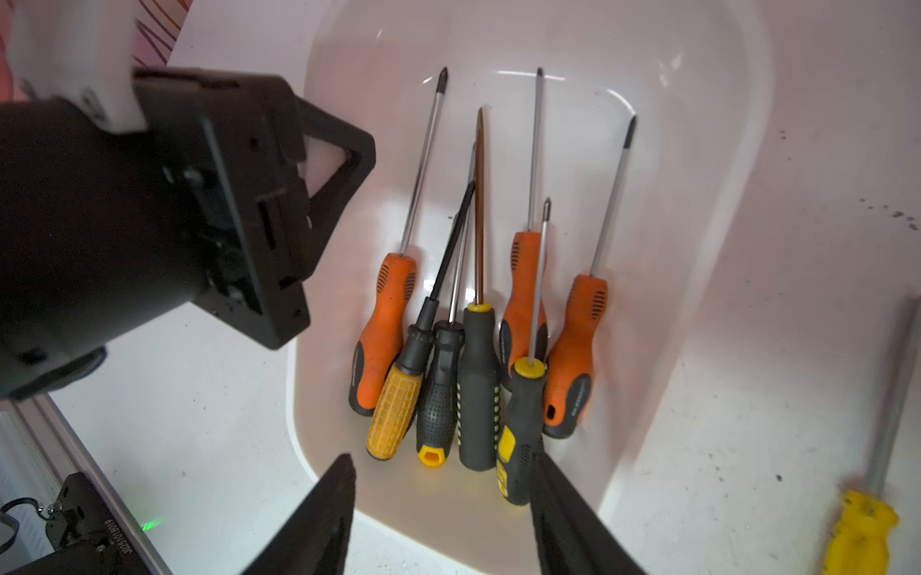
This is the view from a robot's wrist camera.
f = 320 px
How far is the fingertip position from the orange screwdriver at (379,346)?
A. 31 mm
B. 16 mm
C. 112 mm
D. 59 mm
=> C
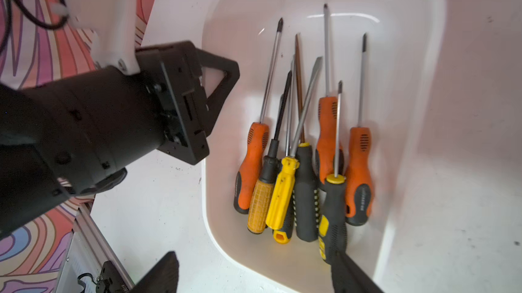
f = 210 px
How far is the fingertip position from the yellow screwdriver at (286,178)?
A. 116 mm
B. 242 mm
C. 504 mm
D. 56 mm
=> A
